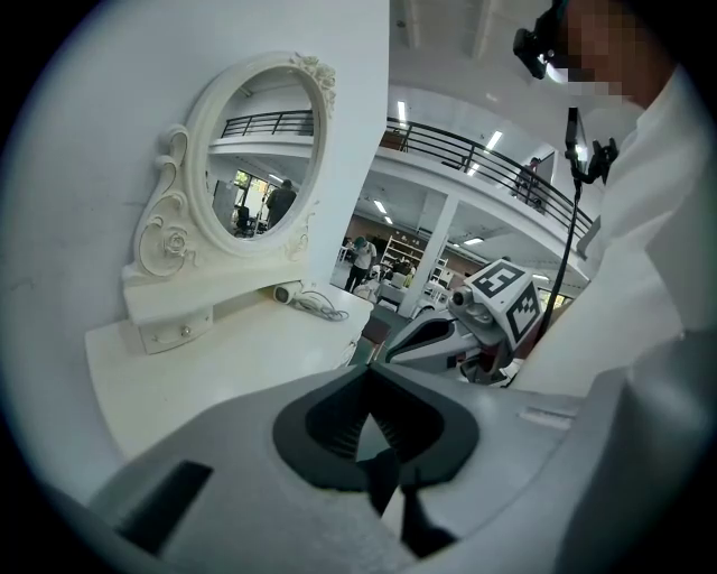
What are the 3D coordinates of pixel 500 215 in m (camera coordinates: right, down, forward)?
(2.580, -1.293, 2.504)

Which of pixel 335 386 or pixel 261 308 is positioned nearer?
pixel 335 386

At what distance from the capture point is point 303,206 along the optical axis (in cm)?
66.8

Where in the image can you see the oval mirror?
(260,157)

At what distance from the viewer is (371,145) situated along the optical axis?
1.046 metres

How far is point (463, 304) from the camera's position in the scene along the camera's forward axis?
0.643 feet

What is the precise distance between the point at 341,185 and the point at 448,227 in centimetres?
252.0

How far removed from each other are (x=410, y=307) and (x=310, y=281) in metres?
2.671

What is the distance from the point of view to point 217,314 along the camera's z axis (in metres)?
0.394

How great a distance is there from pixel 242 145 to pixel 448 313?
5.116m

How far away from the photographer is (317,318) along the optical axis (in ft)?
1.987

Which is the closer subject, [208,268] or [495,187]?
[208,268]

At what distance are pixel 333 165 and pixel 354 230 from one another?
4.431m

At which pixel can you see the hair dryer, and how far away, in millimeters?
[283, 294], 588 millimeters

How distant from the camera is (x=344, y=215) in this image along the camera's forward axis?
1.180 m

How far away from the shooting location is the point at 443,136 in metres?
2.615

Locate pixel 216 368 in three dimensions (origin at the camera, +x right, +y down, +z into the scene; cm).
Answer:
(-29.8, 17.2, 26.4)

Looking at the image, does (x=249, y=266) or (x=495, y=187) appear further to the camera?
(x=495, y=187)

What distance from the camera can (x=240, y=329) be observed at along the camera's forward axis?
394 millimetres
